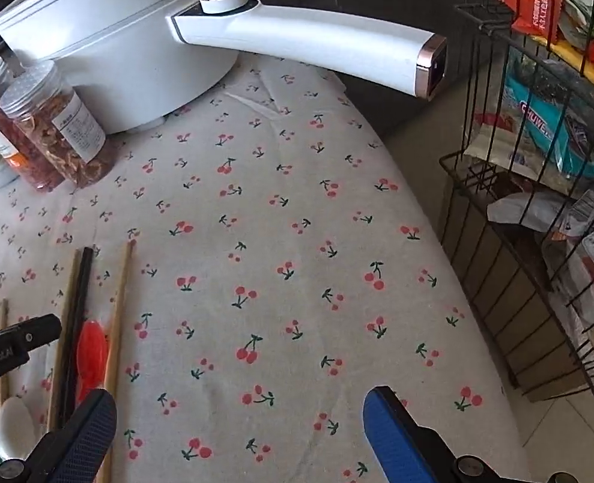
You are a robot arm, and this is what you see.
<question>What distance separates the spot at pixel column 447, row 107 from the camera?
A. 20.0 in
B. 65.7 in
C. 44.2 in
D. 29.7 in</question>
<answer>D</answer>
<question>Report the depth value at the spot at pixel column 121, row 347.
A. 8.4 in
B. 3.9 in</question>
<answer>A</answer>
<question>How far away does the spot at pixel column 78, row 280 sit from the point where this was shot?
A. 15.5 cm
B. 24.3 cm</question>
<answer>B</answer>
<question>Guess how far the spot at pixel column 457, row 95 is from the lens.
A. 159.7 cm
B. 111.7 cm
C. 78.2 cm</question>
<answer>C</answer>
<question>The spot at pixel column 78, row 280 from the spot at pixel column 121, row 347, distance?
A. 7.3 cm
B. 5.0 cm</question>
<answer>A</answer>
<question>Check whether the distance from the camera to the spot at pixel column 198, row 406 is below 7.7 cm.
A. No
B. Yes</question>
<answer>A</answer>
